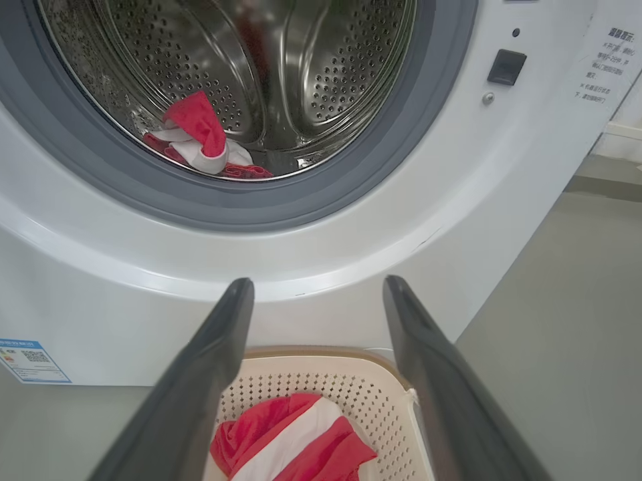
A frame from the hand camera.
(1) How far is the blue label at (26, 359) from me, looking through this camera (mm)?
Solution: 362 millimetres
(2) What's the range from the camera to pixel (77, 249) (mm)?
Solution: 274 millimetres
(3) Could you tell me how far apart the blue label at (26, 359) and pixel (556, 184) really are (mm)?
Solution: 572 millimetres
